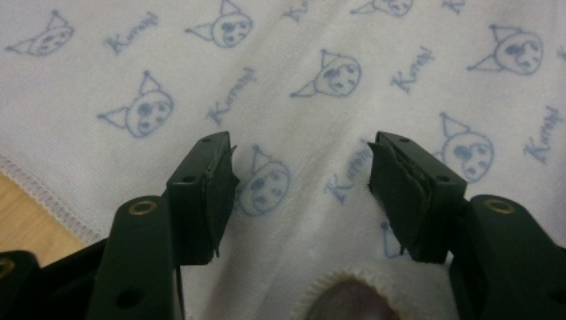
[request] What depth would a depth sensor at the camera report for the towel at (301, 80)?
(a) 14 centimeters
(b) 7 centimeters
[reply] (a) 14 centimeters
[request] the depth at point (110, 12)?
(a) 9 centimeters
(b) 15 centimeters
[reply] (b) 15 centimeters
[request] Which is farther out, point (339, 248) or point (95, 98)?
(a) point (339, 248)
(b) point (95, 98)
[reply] (b) point (95, 98)
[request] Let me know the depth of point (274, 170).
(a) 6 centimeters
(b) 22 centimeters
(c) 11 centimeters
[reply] (c) 11 centimeters
